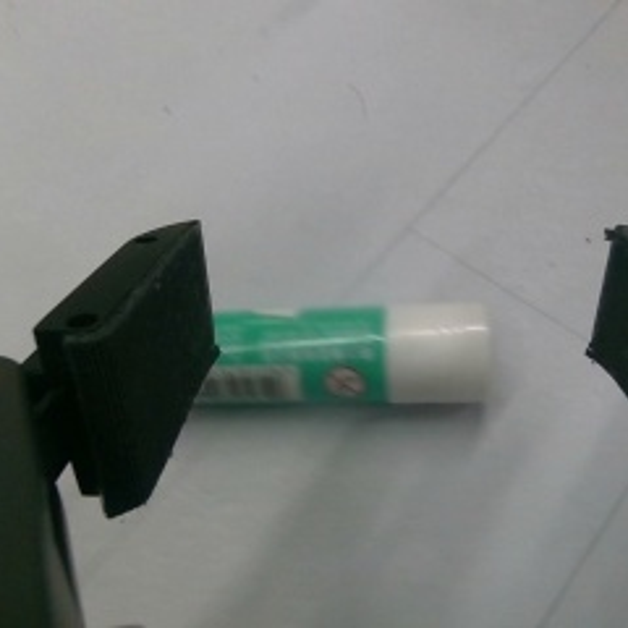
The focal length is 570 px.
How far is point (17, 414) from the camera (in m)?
0.065
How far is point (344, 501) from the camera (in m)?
0.148
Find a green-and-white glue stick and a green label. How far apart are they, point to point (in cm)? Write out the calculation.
Green-and-white glue stick: at (399, 354), depth ≈ 14.2 cm
Green label: at (299, 357), depth ≈ 14.2 cm
Gap across the image ≈ 2.5 cm
Depth gap = 14.2 - 14.2 = 0.0 cm
Distance = √(gap across the image² + depth gap²) = √(2.5² + 0.0²) = 2.5 cm
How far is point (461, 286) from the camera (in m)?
0.171
